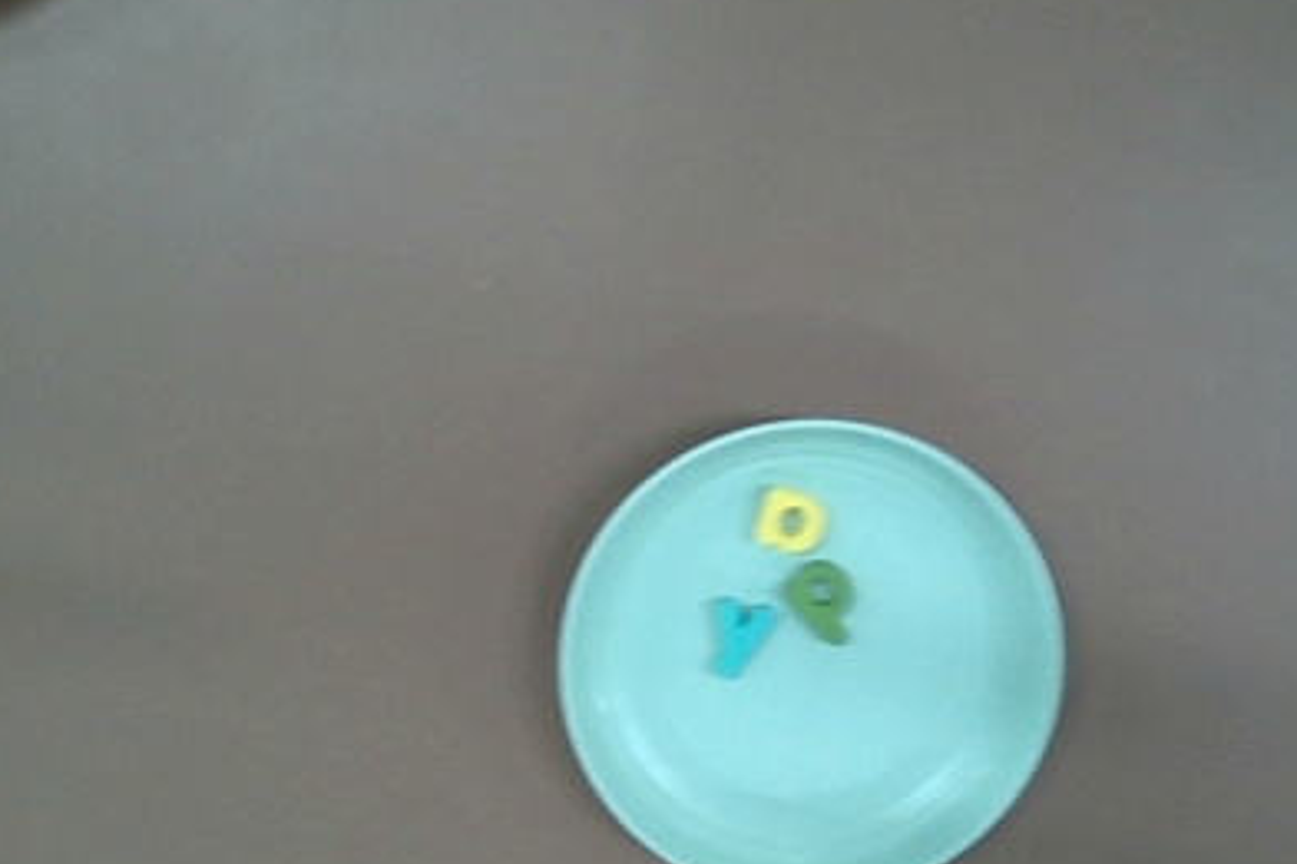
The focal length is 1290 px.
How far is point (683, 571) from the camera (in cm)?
52.0
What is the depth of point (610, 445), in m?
0.52
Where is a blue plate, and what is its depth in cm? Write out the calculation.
Pixel: (789, 766)
Edge pixels: (560, 660), (1063, 660)
Size in pixels = 1063 − 560 = 503 px
Real size ≈ 20.0 cm
Depth = focal length × real size / size in pixels = 1290 × 20.0 / 503 = 51.3 cm
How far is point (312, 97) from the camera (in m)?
0.49
